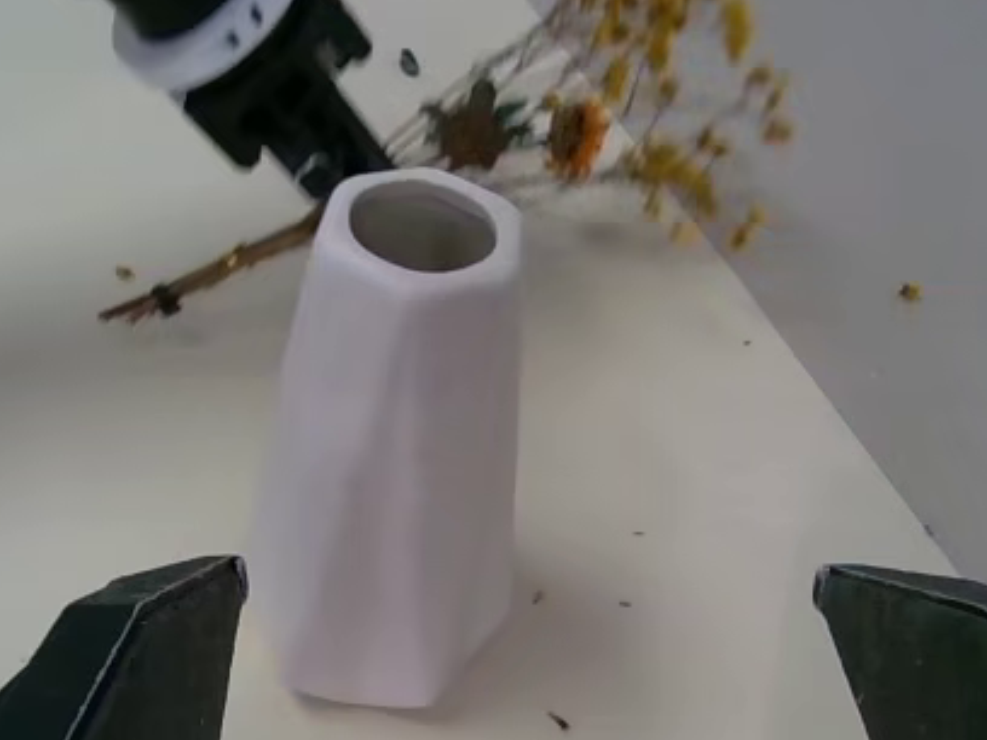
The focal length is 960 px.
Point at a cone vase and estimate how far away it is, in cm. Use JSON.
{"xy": [395, 482], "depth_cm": 21.4}
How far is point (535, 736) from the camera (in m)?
0.284
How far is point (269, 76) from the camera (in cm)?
28.7
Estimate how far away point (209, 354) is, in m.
0.353
